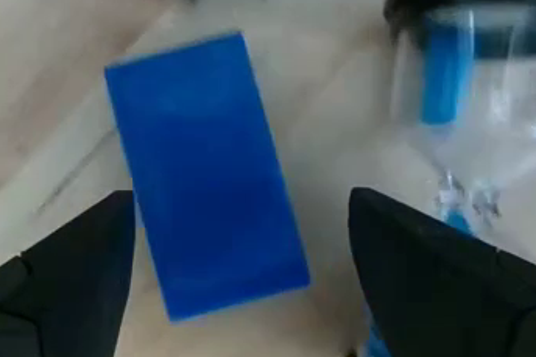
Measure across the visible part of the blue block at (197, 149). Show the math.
Real size: about 6.2 cm
Edge pixels: (169, 50), (241, 303)
Size in pixels = sqrt((241 - 169)^2 + (303 - 50)^2) = 263 px
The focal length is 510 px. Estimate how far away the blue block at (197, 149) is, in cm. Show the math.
Distance from the camera = focal length * real size / size in pixels = 510 * 6.2 / 263 = 12.0 cm
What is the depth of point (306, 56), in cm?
13.9
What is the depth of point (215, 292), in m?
0.118
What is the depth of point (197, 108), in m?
0.120
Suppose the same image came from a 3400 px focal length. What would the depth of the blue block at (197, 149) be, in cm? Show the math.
Distance from the camera = focal length * real size / size in pixels = 3400 * 6.2 / 263 = 80.2 cm
